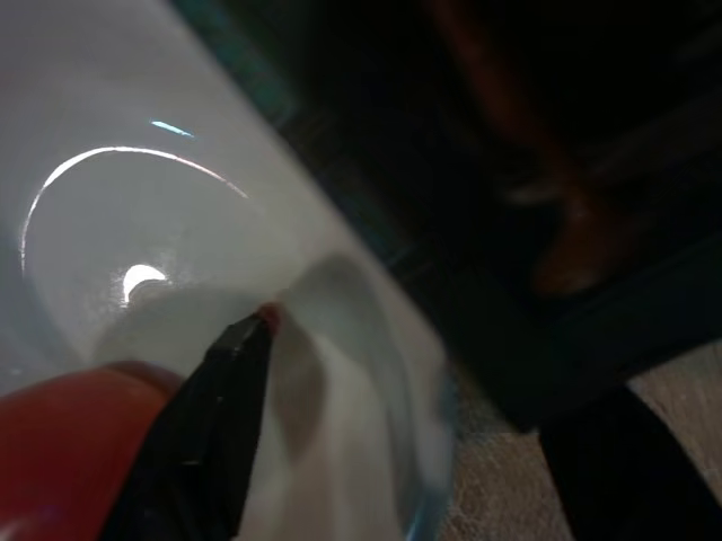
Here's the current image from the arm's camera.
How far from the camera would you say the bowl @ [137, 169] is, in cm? 11.5
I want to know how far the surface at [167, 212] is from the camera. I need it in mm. 117
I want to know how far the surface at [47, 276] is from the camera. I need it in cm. 12.5
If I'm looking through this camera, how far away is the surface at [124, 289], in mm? 125
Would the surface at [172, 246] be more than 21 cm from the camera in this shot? No
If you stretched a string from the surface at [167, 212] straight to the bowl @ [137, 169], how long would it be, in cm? 1.3
